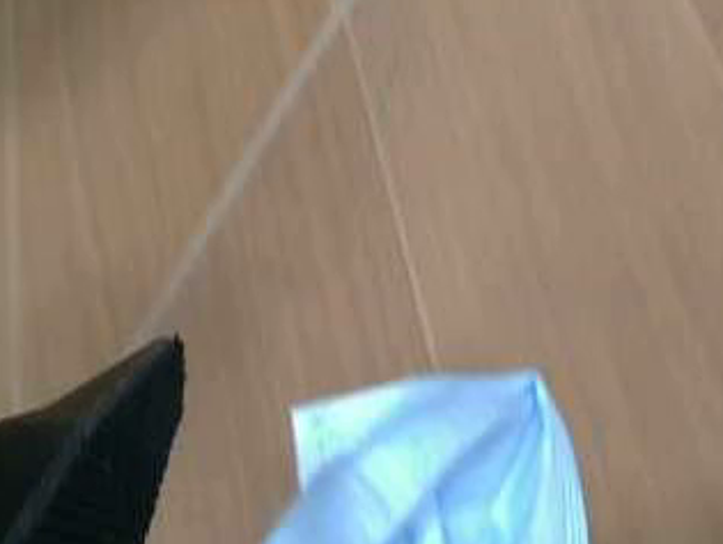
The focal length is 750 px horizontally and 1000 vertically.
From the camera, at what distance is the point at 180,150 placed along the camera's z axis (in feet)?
1.05

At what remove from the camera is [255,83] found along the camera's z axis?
330 mm

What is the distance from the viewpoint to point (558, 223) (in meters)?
0.28

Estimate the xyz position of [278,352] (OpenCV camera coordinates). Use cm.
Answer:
(-3.0, 2.3, 27.8)

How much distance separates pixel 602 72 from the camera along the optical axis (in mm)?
309

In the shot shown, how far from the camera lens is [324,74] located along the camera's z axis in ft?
1.07

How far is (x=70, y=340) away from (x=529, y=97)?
0.20m

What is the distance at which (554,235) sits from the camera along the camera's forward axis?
0.28m

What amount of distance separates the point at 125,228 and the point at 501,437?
16.8 centimetres

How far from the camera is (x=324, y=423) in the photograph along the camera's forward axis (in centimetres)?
26.2

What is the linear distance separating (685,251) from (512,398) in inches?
3.46

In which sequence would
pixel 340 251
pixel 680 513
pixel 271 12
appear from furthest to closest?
pixel 271 12 > pixel 340 251 > pixel 680 513

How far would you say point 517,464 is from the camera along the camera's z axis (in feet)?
0.74

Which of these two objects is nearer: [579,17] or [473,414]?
[473,414]

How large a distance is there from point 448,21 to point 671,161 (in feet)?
0.35

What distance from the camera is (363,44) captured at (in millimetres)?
331

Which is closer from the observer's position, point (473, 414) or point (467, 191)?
point (473, 414)

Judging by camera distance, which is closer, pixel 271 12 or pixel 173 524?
pixel 173 524

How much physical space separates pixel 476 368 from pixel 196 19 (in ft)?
0.59

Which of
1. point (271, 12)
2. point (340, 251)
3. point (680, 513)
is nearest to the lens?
point (680, 513)

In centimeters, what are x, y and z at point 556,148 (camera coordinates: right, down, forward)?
(7.9, -3.7, 29.7)

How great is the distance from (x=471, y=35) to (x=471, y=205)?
0.07 m

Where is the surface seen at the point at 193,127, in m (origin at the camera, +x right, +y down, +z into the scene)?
(-0.070, -0.045, 0.325)
